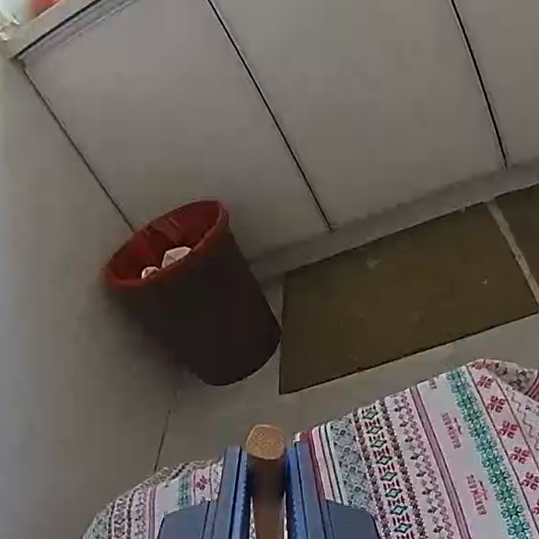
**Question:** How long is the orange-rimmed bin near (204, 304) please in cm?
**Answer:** 37.0

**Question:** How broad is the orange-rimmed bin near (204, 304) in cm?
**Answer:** 23.2

